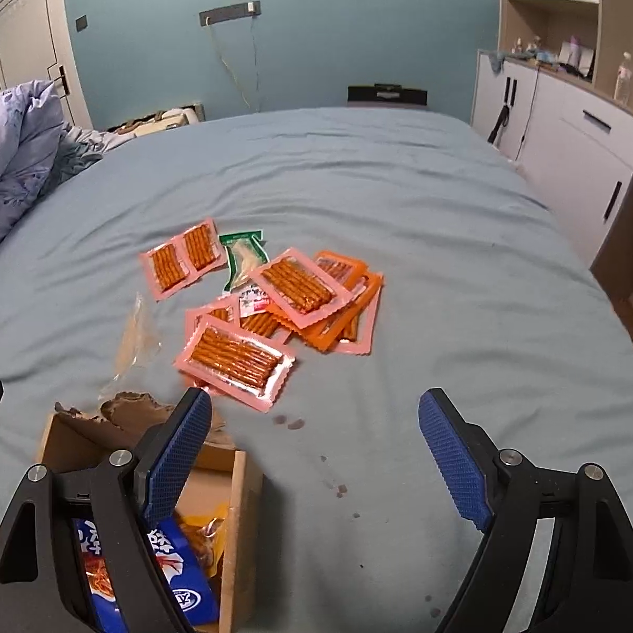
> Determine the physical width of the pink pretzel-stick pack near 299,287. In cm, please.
7.3 centimeters
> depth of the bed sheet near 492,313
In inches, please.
12.4 inches
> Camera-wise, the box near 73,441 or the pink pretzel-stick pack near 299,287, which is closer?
The box
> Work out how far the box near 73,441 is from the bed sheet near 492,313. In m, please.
0.436 meters
